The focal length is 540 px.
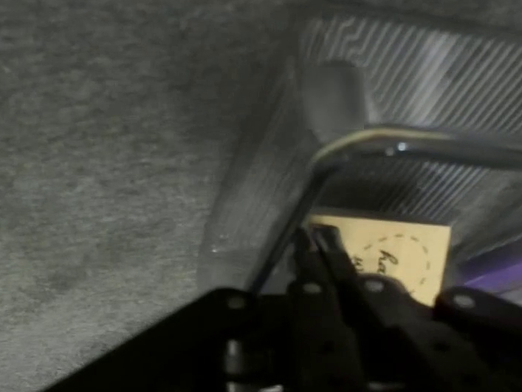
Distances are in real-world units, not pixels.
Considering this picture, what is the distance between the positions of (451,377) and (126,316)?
18.3cm

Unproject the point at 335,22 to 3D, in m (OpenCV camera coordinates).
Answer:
(0.018, -0.043, 0.136)

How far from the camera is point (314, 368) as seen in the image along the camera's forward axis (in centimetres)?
9.2

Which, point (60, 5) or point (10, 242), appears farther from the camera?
point (10, 242)

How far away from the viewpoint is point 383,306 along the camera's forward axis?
122mm

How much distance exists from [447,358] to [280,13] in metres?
0.085

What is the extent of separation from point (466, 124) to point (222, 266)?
10.4 cm

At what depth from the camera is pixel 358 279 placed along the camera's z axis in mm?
135

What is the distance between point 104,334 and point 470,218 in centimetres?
17.2

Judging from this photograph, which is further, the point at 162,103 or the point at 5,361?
the point at 5,361

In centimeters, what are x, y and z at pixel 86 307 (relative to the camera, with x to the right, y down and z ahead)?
(-7.8, 4.9, 23.4)

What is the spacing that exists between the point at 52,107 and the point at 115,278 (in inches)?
3.66

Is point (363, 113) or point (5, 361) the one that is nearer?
point (363, 113)

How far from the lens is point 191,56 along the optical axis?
0.139 m

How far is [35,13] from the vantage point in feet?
0.403

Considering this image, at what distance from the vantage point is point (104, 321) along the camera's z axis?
0.813ft

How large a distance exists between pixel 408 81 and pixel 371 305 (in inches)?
2.63

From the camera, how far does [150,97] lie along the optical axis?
0.147m

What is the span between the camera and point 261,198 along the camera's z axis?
18.8 cm

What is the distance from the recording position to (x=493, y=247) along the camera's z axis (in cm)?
23.8

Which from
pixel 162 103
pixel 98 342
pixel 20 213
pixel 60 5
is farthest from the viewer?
pixel 98 342

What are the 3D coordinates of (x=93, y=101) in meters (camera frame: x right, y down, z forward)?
(-0.046, -0.026, 0.145)

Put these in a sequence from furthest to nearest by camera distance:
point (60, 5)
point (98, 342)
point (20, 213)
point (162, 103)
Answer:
point (98, 342) > point (20, 213) > point (162, 103) > point (60, 5)
